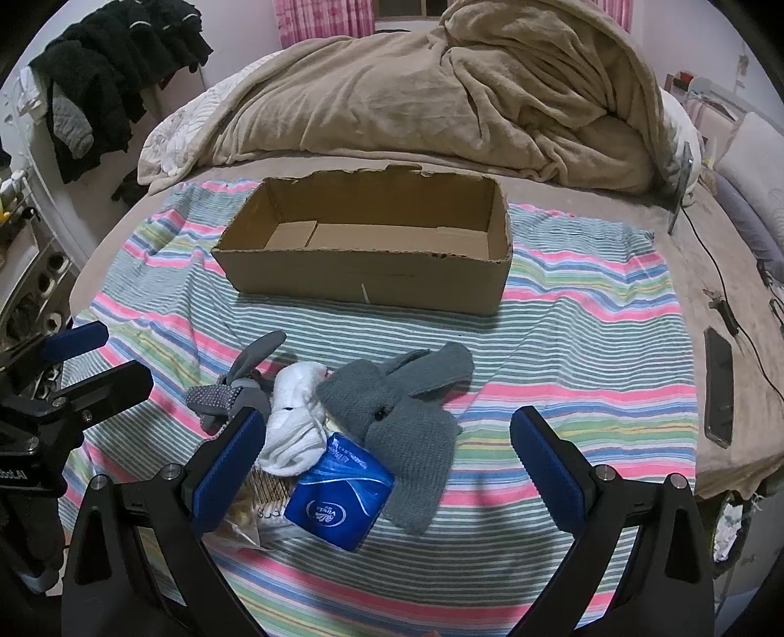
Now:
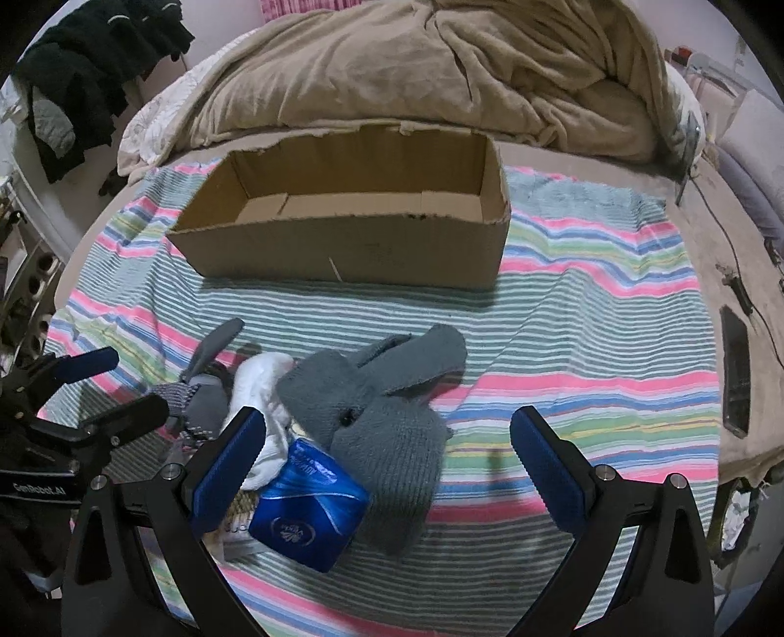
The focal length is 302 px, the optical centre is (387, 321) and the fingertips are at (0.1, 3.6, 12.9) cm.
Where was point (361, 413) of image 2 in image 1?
[391, 409]
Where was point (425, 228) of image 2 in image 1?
[444, 265]
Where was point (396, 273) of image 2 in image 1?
[416, 299]
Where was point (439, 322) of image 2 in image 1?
[451, 340]
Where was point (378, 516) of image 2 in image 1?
[402, 496]
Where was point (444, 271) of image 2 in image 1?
[457, 299]
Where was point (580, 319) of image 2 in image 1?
[569, 340]
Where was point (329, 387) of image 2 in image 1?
[365, 388]
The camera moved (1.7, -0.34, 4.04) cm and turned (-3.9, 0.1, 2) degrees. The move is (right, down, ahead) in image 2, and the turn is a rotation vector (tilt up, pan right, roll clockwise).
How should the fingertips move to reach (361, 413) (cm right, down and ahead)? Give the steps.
In image 1: (391, 409)
Lens distortion: small
With the camera's turn undone = (391, 409) rotated by (3.9, -0.1, -2) degrees = (393, 387)
Disparity in x = 393 − 361 = 32 px
Pixels from centre = 393 − 387 = 6 px
Depth = (focal length × move right − pixels from centre × move ahead) ÷ disparity = (302 × 1.7 − 6 × 4.04) ÷ 32 = (513.4 − 24.24) ÷ 32 = 489.16 ÷ 32 = 15.3 cm
Right of the camera ≈ -1.4 cm
Down from the camera ≈ 4.8 cm
From the fingertips = (right, down, depth) − fingertips = (-1.4, 4.8, 15.3) − (0.1, 3.6, 12.9) = (-1.5, 1.2, 2.4) cm
Between the fingers? no
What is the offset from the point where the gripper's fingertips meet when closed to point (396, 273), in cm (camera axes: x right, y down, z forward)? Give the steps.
In image 1: (416, 299)
Lens distortion: small
With the camera's turn undone = (416, 299) rotated by (3.9, -0.1, -2) degrees = (415, 277)
Disparity in x = 415 − 396 = 19 px
Pixels from centre = 415 − 387 = 28 px
Depth = (focal length × move right − pixels from centre × move ahead) ÷ disparity = (302 × 1.7 − 28 × 4.04) ÷ 19 = (513.4 − 113.12) ÷ 19 = 400.28 ÷ 19 = 21.1 cm
Right of the camera = (x − centre x) × depth ÷ focal length = (396 − 387) × 21.1 ÷ 302 = 0.6 cm
Down from the camera = (y − centre y) × depth ÷ focal length = (273 − 321) × 21.1 ÷ 302 = -3.4 cm
From the fingertips = (right, down, depth) − fingertips = (0.6, -3.4, 21.1) − (0.1, 3.6, 12.9) = (0.5, -7.0, 8.2) cm
Between the fingers? no
